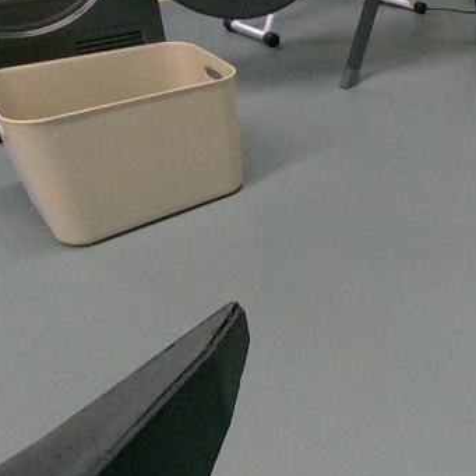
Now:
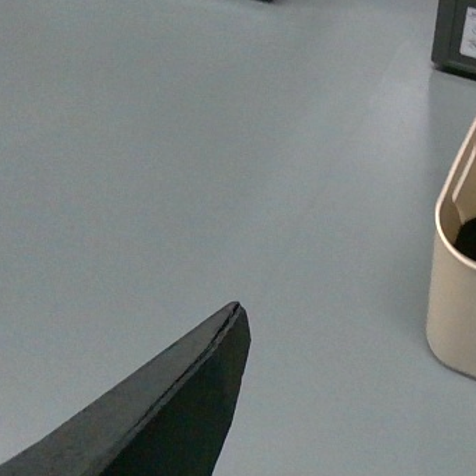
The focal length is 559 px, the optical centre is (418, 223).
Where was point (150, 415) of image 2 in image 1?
on the gripper
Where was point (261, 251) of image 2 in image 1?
hidden
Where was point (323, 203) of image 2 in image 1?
hidden
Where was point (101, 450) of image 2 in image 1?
on the gripper
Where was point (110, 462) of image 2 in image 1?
on the gripper
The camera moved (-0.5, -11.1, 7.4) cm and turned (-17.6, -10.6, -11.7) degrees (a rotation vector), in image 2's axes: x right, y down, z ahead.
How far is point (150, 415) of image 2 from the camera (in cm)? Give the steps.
In image 1: it moves with the camera, so can't triangulate
Depth ≈ 7.1 cm
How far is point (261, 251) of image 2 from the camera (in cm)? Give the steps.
In image 1: hidden, so can't triangulate
Depth ≈ 69.7 cm
